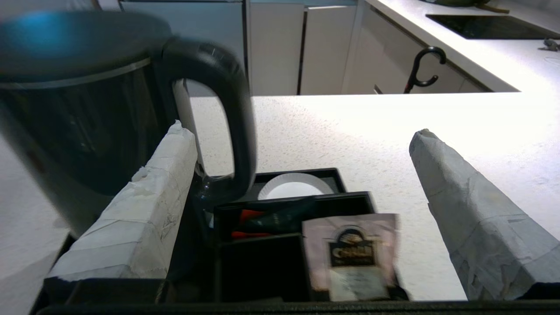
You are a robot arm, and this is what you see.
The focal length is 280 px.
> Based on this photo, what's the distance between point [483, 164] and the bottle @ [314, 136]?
No bottle in view, so I can't say.
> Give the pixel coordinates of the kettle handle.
[238, 131]
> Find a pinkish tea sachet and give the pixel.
[350, 257]
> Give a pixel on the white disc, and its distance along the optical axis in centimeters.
[292, 188], 40.8 centimeters
